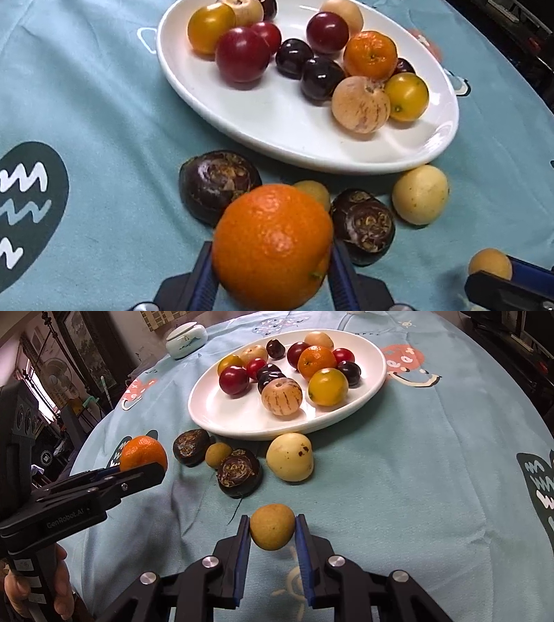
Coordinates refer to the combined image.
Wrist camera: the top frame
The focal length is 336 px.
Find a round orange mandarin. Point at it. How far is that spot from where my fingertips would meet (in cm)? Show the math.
Where the fingertips would meet: at (271, 251), depth ≈ 13.1 cm
Round orange mandarin: at (273, 247), depth ≈ 9.7 cm
Ahead = object depth - fingertip depth = 9.7 - 13.1 = -3.4 cm
Right of the fingertips ≈ 0.1 cm
Down from the fingertips ≈ -1.0 cm
Total distance = √(ahead² + right² + down²) = √((-3.4)² + 0.1² + (-1.0)²) = 3.5 cm
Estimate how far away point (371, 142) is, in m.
0.237
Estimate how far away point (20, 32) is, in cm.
25.0
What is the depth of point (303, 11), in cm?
33.2
